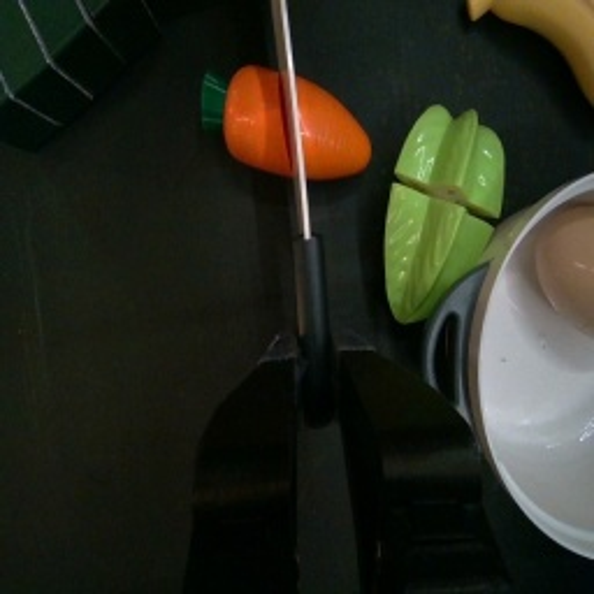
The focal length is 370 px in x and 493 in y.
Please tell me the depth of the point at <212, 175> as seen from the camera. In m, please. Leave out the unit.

0.196

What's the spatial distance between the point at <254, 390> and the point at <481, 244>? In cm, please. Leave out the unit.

12.1

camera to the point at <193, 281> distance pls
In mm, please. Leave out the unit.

197

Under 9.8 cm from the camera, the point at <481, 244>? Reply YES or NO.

NO

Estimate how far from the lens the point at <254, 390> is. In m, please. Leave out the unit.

0.091

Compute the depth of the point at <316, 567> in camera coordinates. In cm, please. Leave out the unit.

19.9

